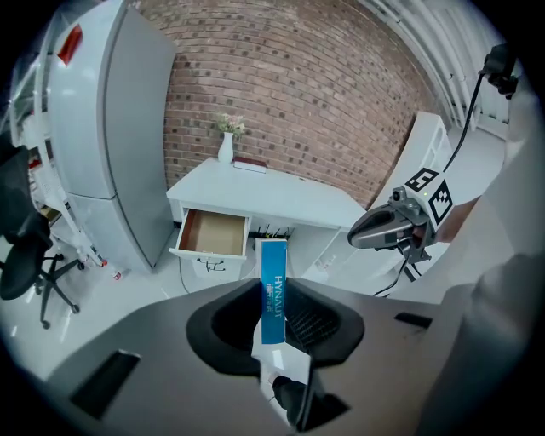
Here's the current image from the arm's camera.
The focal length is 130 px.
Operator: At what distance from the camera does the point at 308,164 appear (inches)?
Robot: 43.5 in
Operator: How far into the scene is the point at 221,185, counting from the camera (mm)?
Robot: 606 mm
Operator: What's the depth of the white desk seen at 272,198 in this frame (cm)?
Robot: 65.4 cm
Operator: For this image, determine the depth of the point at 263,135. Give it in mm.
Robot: 902 mm
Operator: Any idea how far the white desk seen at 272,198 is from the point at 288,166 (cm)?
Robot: 57.3 cm
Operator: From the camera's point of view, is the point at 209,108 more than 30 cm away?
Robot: yes
